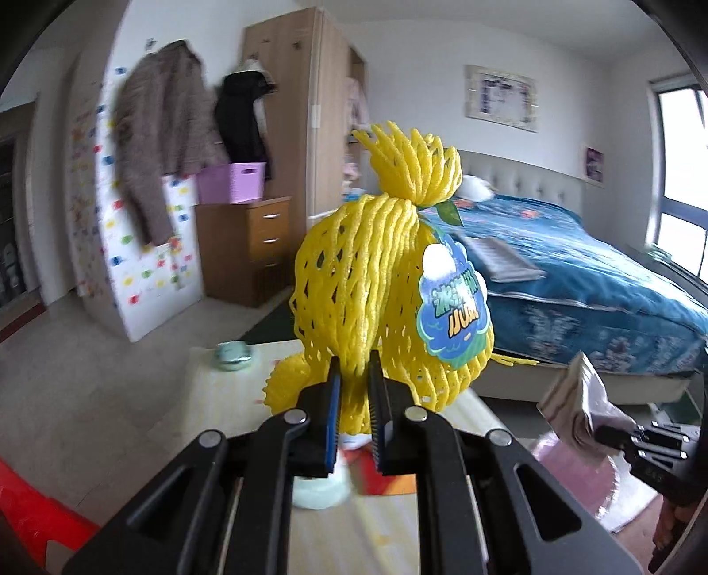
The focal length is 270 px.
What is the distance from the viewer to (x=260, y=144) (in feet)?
4.571

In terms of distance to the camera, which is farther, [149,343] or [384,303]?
[149,343]

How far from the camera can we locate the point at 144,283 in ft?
3.636

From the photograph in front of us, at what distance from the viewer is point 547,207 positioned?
1835 mm

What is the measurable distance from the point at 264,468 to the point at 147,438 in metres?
0.995

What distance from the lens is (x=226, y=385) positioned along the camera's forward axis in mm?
391

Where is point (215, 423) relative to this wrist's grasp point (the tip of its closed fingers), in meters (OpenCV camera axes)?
(-0.192, 0.139, 0.187)

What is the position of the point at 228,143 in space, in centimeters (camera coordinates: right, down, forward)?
(-74.5, -93.3, 132.2)

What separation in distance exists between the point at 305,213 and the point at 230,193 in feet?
1.582

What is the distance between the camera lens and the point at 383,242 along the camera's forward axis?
10.8 centimetres

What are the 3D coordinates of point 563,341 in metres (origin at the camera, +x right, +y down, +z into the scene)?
(0.565, 0.115, 0.568)

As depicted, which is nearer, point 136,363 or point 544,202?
point 136,363

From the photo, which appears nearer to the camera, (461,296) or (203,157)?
(461,296)

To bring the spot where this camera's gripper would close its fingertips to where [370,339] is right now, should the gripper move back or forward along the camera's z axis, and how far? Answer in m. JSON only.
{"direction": "back", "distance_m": 0.026}

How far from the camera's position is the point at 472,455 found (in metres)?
0.063

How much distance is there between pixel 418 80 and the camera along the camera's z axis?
6.517ft

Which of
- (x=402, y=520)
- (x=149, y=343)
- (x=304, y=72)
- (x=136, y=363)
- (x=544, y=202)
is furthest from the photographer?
(x=544, y=202)

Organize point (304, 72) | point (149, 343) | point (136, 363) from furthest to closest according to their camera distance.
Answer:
point (304, 72), point (149, 343), point (136, 363)

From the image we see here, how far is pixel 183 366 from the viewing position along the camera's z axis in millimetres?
1004

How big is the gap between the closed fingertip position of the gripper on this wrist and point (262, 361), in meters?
0.367

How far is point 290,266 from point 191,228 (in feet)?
2.252

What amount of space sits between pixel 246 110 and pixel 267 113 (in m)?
0.139

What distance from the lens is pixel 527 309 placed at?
0.572 meters

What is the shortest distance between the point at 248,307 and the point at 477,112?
2628 millimetres

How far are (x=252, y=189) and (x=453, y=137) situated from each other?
194.7 centimetres

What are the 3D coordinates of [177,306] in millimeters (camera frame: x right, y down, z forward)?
(-1028, 44, 1362)

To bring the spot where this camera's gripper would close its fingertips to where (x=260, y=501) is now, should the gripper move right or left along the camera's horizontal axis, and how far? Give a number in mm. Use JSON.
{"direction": "left", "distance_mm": 19}
